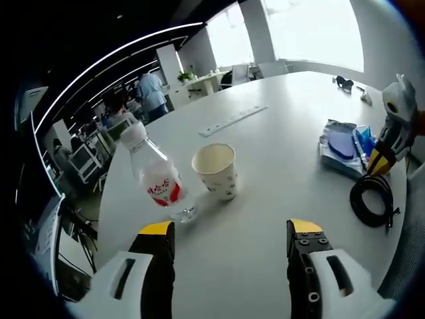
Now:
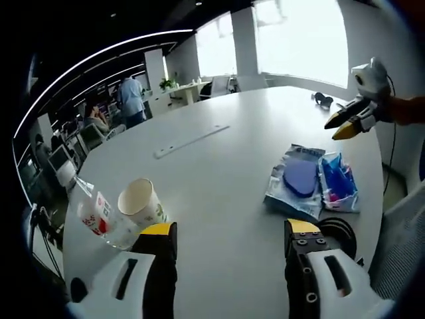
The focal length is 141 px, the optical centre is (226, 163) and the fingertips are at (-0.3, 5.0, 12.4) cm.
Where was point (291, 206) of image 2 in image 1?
[342, 163]
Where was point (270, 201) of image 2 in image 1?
[326, 159]
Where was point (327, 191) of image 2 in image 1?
[364, 154]
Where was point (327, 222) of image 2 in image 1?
[368, 177]
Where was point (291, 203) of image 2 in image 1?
[341, 162]
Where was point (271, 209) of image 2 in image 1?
[326, 168]
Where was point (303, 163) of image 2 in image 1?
[341, 134]
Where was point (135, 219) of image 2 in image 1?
[213, 181]
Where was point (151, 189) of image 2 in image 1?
[232, 150]
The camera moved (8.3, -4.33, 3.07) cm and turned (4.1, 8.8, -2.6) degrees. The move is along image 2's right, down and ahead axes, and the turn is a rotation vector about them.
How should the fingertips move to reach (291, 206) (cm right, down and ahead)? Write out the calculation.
In image 1: (342, 163)
Lens distortion: too large to triangulate
Estimated depth ≈ 20.0 cm
Right of the camera ≈ 10.4 cm
Down from the camera ≈ 6.9 cm
Offset = (right, down, depth) − fingertips = (10.4, 6.9, 20.0) − (-0.3, 5.0, 12.4) = (10.7, 1.9, 7.6) cm
Would the fingertips close on that exact spot? no
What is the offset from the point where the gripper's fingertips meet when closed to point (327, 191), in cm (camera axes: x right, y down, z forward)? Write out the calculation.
In image 1: (364, 154)
Lens distortion: too large to triangulate
Estimated depth ≈ 21.9 cm
Right of the camera ≈ 19.8 cm
Down from the camera ≈ 5.4 cm
Offset = (right, down, depth) − fingertips = (19.8, 5.4, 21.9) − (-0.3, 5.0, 12.4) = (20.1, 0.4, 9.5) cm
Would the fingertips close on that exact spot? no
